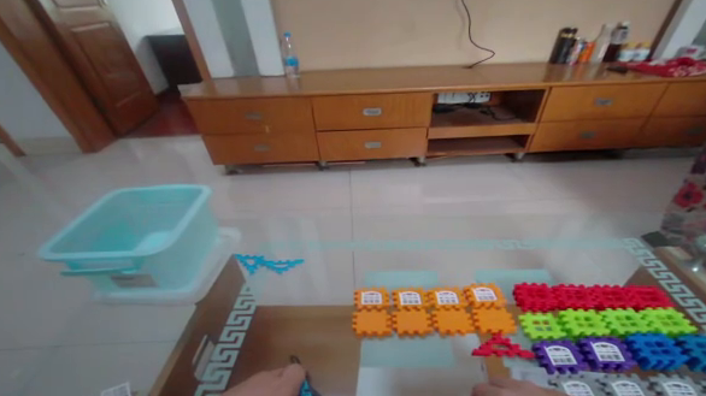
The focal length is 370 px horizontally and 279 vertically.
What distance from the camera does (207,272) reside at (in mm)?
629

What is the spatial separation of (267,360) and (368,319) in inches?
17.91

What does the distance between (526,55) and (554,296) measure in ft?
6.474

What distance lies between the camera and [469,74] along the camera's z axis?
6.903ft

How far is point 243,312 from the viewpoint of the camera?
53.9cm

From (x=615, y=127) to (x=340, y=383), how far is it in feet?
6.184

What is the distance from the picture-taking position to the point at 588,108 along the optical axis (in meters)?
1.693

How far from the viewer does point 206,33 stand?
1.895 metres

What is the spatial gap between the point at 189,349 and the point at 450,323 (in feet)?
1.452

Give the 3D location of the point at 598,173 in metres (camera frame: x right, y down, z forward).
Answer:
(1.253, -0.145, 1.934)

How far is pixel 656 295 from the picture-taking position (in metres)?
0.490

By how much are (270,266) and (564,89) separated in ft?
5.437

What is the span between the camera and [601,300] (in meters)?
0.487

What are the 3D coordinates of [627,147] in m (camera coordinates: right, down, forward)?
(1.364, -0.307, 1.908)

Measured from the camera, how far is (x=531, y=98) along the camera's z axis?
182.9 centimetres

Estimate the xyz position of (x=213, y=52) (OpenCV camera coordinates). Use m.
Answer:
(-0.631, -0.828, 1.960)

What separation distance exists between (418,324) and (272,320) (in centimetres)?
55.8

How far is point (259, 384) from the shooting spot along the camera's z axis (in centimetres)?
32.3
